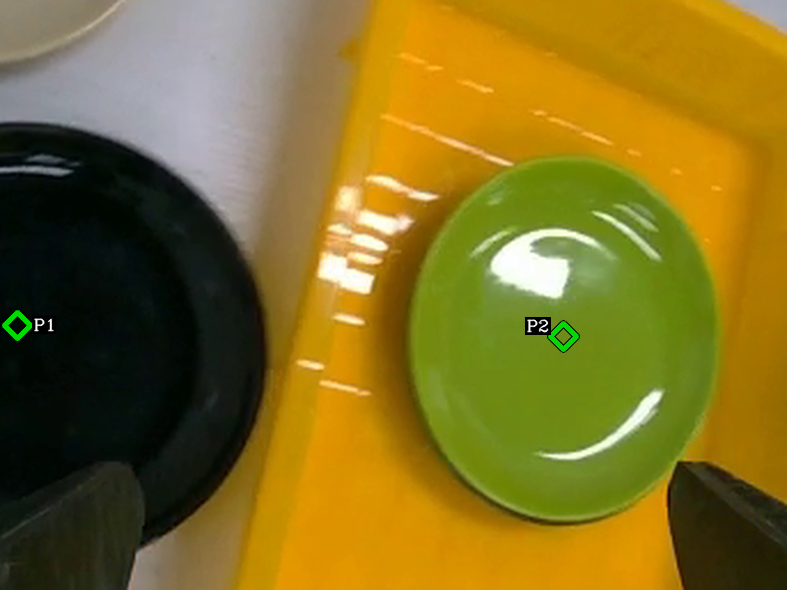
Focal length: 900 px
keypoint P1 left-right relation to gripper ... Left
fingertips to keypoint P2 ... 24 centimeters
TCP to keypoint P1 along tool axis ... 12 centimeters
